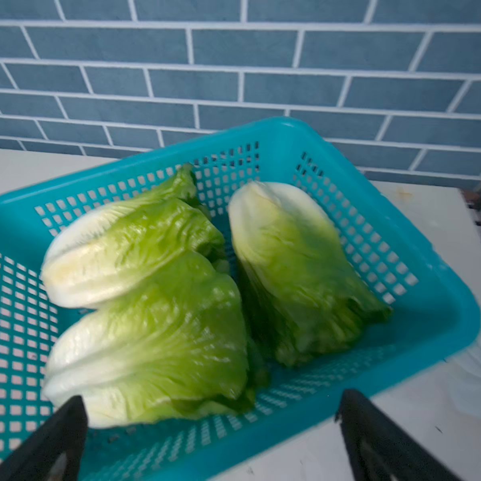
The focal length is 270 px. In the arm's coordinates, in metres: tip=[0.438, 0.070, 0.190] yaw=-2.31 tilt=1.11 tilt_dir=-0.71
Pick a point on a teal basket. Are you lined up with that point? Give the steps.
Teal basket: pixel (4, 324)
Where the gripper would land if lowered straight down: (217, 429)
Offset right in the picture ≈ -0.180 m
Offset up in the picture ≈ 0.070 m
Picture right, in the arm's axes = (cos(yaw), sin(yaw)) = (cos(-2.31), sin(-2.31)) = (-0.674, -0.739)
Picture up, in the arm's axes = (-sin(yaw), cos(yaw)) = (0.739, -0.674)
Move = offset right × picture right + offset up × picture up = -0.180 × (-0.674, -0.739) + 0.070 × (0.739, -0.674) = (0.173, 0.086) m
Target = tip + move = (0.438, 0.070) + (0.173, 0.086) = (0.611, 0.156) m
Length of the move = √(0.173² + 0.086²) = 0.193 m
Lined up (within 0.02 m)? 0.193 ≥ 0.02, so no
